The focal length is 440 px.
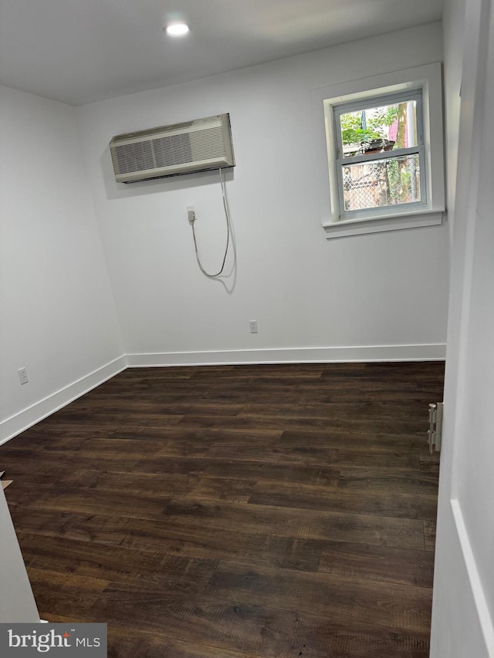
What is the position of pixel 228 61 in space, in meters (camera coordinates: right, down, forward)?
(-0.14, -1.95, 3.20)

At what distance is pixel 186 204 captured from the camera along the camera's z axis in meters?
3.79

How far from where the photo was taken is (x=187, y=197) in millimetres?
3777

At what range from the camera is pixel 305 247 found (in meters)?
3.60

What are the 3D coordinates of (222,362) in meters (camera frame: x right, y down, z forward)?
(-0.23, 0.32, 4.11)

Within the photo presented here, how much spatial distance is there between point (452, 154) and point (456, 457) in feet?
7.04

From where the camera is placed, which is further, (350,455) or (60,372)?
(60,372)

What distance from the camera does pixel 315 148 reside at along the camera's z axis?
3.39 metres

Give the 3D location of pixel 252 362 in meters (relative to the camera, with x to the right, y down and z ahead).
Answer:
(0.05, 0.30, 4.02)

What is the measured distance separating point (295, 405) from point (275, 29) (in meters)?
2.44

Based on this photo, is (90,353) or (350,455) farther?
(90,353)

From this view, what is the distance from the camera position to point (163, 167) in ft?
11.9

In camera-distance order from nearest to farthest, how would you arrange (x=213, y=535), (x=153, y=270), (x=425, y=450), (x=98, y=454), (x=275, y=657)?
(x=275, y=657) < (x=213, y=535) < (x=425, y=450) < (x=98, y=454) < (x=153, y=270)

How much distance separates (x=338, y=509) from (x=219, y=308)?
2340mm

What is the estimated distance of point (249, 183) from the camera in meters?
3.60

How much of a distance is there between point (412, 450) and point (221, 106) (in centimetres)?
289

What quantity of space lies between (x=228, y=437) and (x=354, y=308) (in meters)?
1.59

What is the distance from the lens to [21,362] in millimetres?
3270

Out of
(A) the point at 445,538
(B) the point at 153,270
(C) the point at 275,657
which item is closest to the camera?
(A) the point at 445,538

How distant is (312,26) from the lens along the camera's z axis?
2.79 metres

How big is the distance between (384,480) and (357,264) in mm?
1891

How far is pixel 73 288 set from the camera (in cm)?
379

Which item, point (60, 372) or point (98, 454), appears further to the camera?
point (60, 372)
